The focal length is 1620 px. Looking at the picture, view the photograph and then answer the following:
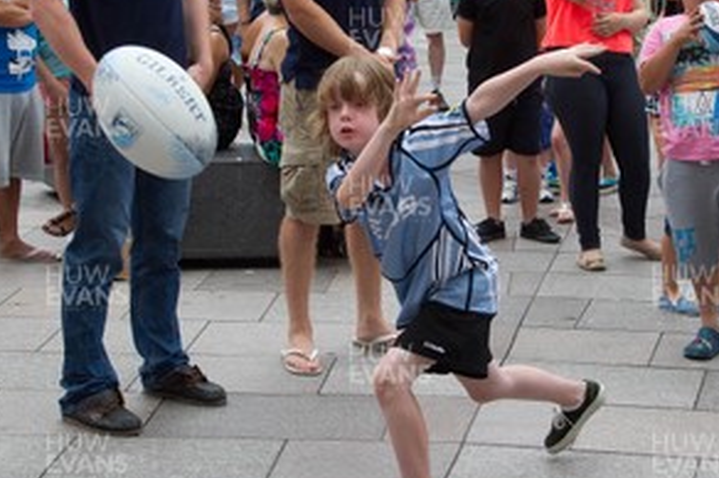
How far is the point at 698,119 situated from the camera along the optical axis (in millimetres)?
6154

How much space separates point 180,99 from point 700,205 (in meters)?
2.31

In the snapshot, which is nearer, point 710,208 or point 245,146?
point 710,208

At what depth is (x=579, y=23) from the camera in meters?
7.79

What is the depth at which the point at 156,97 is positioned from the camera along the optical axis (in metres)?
4.93

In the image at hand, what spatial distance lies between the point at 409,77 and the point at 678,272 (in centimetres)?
304

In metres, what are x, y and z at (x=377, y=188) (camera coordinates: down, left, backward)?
(-0.14, -0.05, -4.50)

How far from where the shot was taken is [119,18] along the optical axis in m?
5.43

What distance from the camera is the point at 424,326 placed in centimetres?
452

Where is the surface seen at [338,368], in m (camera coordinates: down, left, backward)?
(0.49, 0.08, -6.23)

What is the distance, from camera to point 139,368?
6151 millimetres

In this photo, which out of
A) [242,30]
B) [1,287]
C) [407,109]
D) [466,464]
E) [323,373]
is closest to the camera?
[407,109]

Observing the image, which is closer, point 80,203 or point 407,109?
point 407,109

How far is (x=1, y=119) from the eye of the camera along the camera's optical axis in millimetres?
7887

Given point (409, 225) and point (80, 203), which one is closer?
point (409, 225)

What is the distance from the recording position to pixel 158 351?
5.88 metres

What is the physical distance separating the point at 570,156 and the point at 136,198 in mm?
2865

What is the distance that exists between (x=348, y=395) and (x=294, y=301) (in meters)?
0.51

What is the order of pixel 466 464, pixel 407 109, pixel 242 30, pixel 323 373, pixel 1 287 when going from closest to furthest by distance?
pixel 407 109 < pixel 466 464 < pixel 323 373 < pixel 1 287 < pixel 242 30

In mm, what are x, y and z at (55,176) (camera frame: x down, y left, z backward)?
(-356, 1713, -9177)

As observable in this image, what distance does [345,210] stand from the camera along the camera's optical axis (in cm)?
444

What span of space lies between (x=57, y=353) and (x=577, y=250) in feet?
9.51

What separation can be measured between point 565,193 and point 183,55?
3909mm
